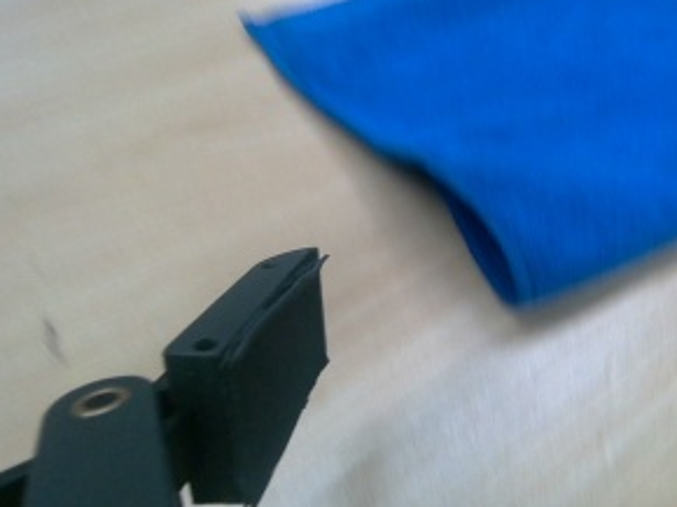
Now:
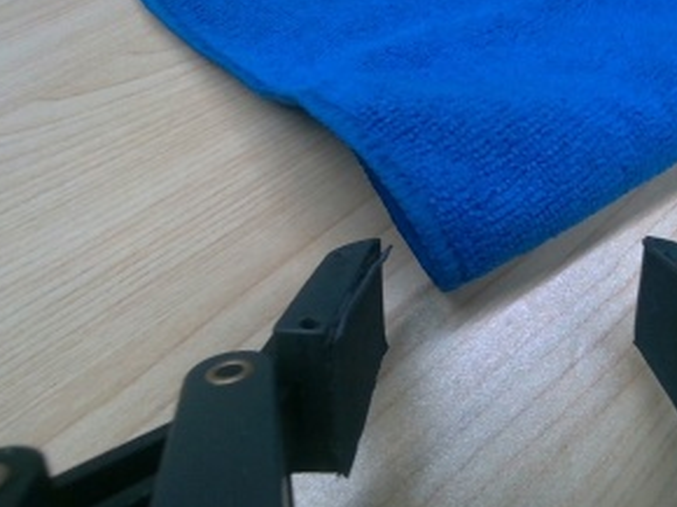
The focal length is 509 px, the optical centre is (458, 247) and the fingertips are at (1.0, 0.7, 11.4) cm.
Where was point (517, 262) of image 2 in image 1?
[572, 293]
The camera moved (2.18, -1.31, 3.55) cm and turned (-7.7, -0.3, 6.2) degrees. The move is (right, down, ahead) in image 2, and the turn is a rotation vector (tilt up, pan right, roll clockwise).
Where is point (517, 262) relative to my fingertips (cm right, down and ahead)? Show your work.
In image 1: (572, 293)
Lens distortion: small
With the camera's turn undone = (572, 293) rotated by (7.7, 0.3, -6.2) degrees = (575, 212)
Shift in x = 575 − 517 = 58 px
Pixels from centre = 575 − 458 = 117 px
Depth = (focal length × move right − pixels from centre × move ahead) / shift = (509 × 2.18 − 117 × 3.55) / 58 = (1109.62 − 415.35) / 58 = 694.27 / 58 = 12.0 cm
Right of the camera = (x − centre x) × depth / focal length = (517 − 458) × 12.0 / 509 = 1.4 cm
Down from the camera = (y − centre y) × depth / focal length = (262 − 247) × 12.0 / 509 = 0.4 cm
From the fingertips = (right, down, depth) − fingertips = (1.4, 0.4, 12.0) − (1.0, 0.7, 11.4) = (0.4, -0.3, 0.6) cm
Between the fingers? maybe
